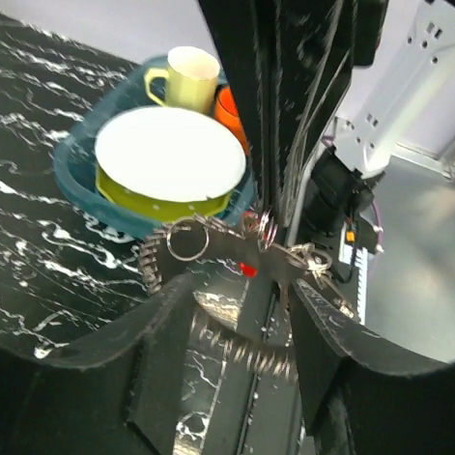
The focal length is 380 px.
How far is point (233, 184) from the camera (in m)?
0.517
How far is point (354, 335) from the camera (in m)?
0.084
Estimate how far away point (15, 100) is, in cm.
61.1
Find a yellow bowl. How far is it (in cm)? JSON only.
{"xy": [164, 212], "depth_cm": 48.5}
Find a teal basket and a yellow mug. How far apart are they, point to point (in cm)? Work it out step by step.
Teal basket: at (74, 163), depth ~ 47.8 cm
Yellow mug: at (190, 74), depth ~ 59.2 cm
Offset across the image ~ 20.8 cm
Depth offset = 59.2 - 47.8 = 11.4 cm
Distance = sqrt(offset across the image**2 + depth offset**2) = sqrt(20.8**2 + 11.4**2) = 23.7 cm
